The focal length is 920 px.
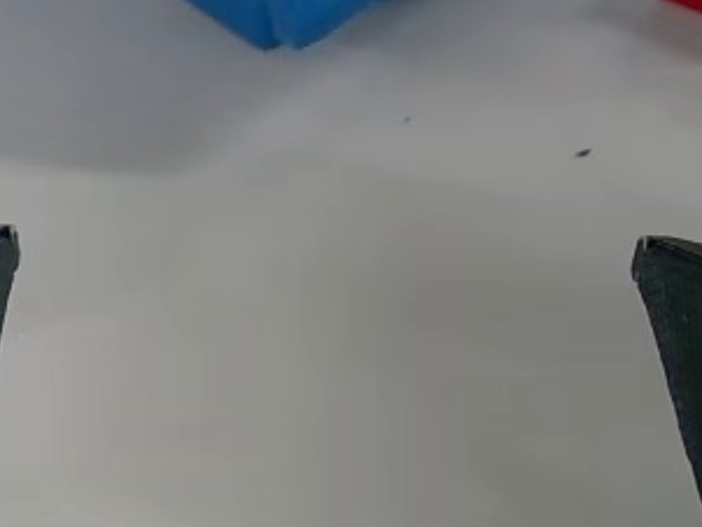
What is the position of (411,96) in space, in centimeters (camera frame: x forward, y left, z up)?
(20.0, -1.3, 3.6)

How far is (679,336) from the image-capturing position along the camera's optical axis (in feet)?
0.32

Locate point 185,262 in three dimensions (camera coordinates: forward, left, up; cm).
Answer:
(17.2, 3.1, 0.0)

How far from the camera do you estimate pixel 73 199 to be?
7.20 inches

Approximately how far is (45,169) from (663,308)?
0.434 feet

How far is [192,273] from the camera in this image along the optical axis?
0.17 m

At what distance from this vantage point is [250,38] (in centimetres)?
20.7

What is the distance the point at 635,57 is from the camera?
0.682 feet

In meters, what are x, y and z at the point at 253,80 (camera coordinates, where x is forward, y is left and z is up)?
(0.203, 0.022, 0.041)

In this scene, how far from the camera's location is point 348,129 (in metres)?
0.19

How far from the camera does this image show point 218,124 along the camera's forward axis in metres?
0.20

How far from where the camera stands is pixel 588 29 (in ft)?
0.70

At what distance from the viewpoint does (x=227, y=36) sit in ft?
0.69
